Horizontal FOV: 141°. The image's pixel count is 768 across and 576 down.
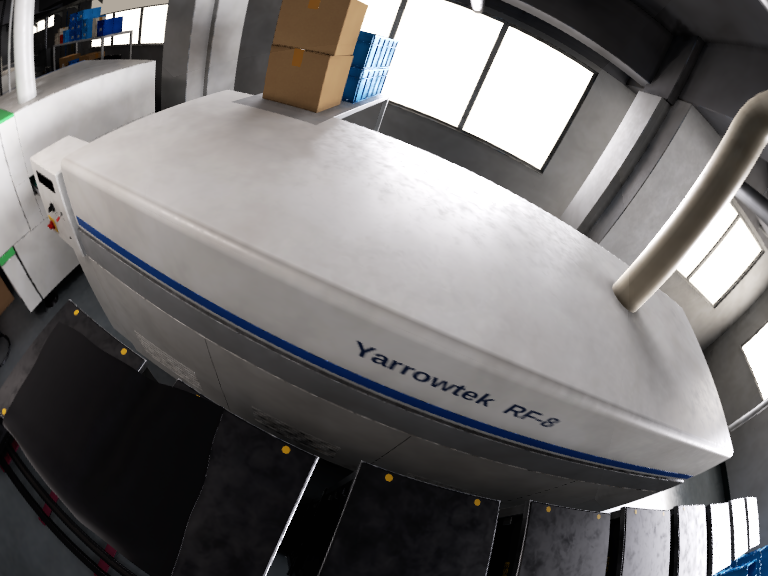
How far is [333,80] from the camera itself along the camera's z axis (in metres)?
1.160

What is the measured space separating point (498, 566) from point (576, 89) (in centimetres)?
353.2

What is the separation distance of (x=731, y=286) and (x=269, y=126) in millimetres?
5950

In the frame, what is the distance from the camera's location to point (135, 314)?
98.8 cm

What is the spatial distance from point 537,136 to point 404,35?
1.701 metres

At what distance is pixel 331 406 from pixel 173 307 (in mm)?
571

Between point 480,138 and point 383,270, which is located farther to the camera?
point 480,138

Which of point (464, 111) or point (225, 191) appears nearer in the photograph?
point (225, 191)

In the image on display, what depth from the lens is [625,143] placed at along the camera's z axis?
1.712 m

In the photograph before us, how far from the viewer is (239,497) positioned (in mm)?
409

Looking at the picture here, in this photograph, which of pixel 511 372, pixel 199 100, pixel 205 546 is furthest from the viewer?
pixel 199 100

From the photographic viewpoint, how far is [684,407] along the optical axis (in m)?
0.640

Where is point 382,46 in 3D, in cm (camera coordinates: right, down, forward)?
(-0.8, -132.2, 135.1)

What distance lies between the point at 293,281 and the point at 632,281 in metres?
1.086

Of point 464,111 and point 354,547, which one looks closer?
point 354,547

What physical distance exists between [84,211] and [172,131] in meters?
0.405

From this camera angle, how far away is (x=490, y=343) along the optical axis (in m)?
0.579

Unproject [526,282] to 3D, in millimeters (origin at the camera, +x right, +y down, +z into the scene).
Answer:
(377, -15, 767)

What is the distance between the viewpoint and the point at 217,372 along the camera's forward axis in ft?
3.331

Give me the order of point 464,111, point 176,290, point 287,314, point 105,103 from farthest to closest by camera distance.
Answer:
point 464,111, point 105,103, point 176,290, point 287,314

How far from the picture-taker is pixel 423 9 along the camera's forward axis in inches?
84.77

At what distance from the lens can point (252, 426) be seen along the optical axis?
0.506 meters

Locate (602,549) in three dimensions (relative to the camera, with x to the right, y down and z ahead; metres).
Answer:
(0.562, 0.672, 0.454)
